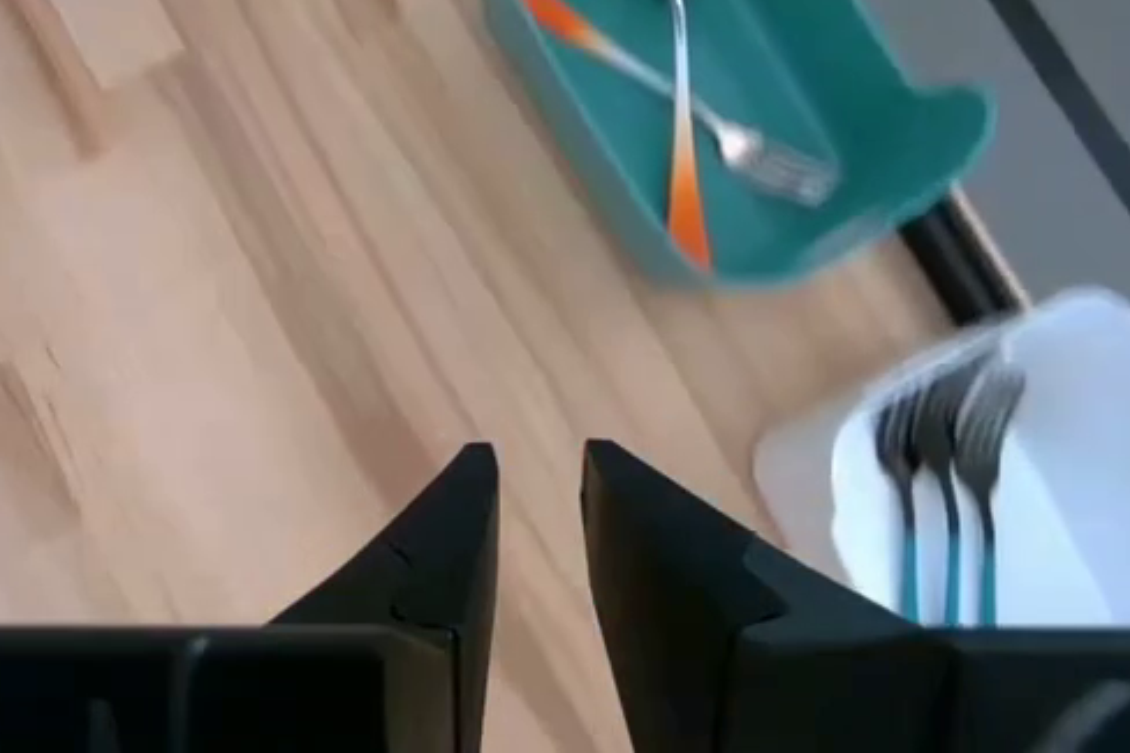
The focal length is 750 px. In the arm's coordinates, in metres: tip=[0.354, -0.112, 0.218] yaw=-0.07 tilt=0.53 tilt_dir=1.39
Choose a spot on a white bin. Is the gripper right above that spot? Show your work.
White bin: pixel (1108, 415)
Where the gripper would land: (469, 465)
Gap right in the picture ≈ 0.256 m
Gap up in the picture ≈ 0.019 m
Picture right, in the arm's axes = (cos(yaw), sin(yaw)) = (cos(-0.07), sin(-0.07)) = (0.998, -0.070)
Picture up, in the arm's axes = (-sin(yaw), cos(yaw)) = (0.070, 0.998)
Move = gap right × picture right + gap up × picture up = 0.256 × (0.998, -0.070) + 0.019 × (0.070, 0.998) = (0.257, 0.001) m
Target = tip + move = (0.354, -0.112) + (0.257, 0.001) = (0.611, -0.111) m
Distance to move = √(0.257² + 0.001²) = 0.257 m
Lined up (within 0.02 m)? 0.257 ≥ 0.02, so no
